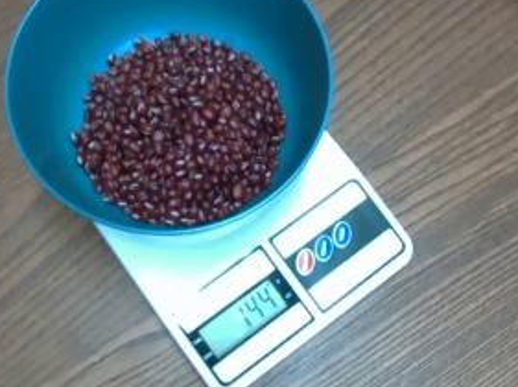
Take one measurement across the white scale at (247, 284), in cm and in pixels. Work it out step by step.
Actual size ≈ 15.0 cm
Edges: (159, 316), (358, 172)
Size in the image = √((358 - 159)² + (316 - 172)²) = 246 px
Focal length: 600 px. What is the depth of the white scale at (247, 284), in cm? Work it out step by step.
Depth = focal length × actual size / size in the image = 600 × 15.0 / 246 = 36.6 cm
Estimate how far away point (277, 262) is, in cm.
36.2
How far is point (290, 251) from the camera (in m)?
0.36
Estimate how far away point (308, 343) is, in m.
0.37
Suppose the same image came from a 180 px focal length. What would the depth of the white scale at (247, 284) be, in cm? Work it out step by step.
Depth = focal length × actual size / size in the image = 180 × 15.0 / 246 = 11.0 cm
